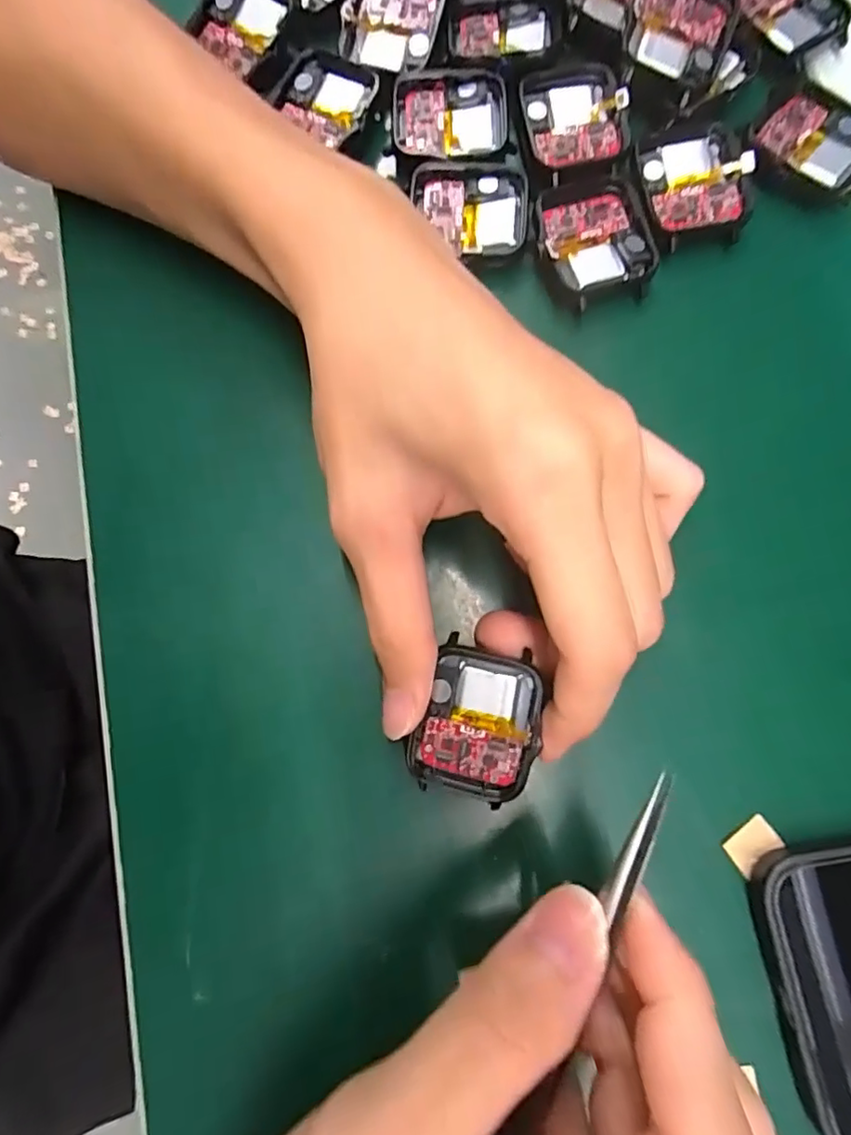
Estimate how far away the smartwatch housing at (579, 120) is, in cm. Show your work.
Edge pixels: (577, 66), (577, 170)
Actual size ≈ 3.9 cm
Size in pixels = 170 - 66 = 104 px
Focal length ≈ 580 px
Depth = focal length * actual size / size in pixels = 580 * 3.9 / 104 = 21.8 cm
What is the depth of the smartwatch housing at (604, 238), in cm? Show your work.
Edge pixels: (548, 190), (582, 312)
Actual size ≈ 4.5 cm
Size in pixels = sqrt((582 - 548)^2 + (312 - 190)^2) = 127 px
Depth = focal length * actual size / size in pixels = 580 * 4.5 / 127 = 20.6 cm
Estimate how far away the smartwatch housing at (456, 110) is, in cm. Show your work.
Edge pixels: (391, 119), (508, 120)
Actual size ≈ 4.4 cm
Size in pixels = sqrt((508 - 391)^2 + (120 - 119)^2) = 117 px
Depth = focal length * actual size / size in pixels = 580 * 4.4 / 117 = 21.8 cm
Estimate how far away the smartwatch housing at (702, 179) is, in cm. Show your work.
Edge pixels: (675, 126), (675, 250)
Actual size ≈ 4.5 cm
Size in pixels = 250 - 126 = 124 px
Depth = focal length * actual size / size in pixels = 580 * 4.5 / 124 = 21.0 cm
